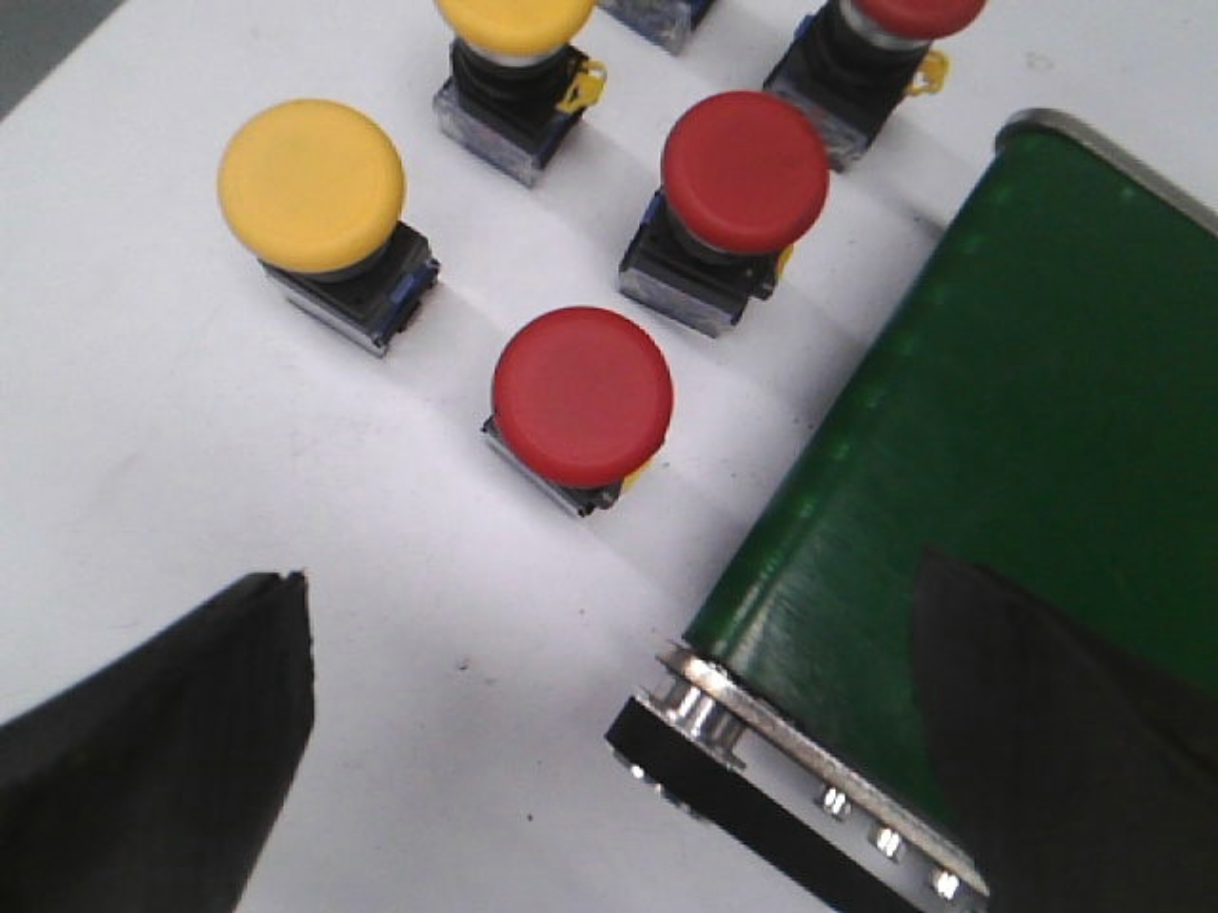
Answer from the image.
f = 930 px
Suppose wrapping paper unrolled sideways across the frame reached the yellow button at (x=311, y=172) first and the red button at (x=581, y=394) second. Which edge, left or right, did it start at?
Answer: left
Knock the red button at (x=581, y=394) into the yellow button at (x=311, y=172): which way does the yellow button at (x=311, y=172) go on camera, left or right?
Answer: left
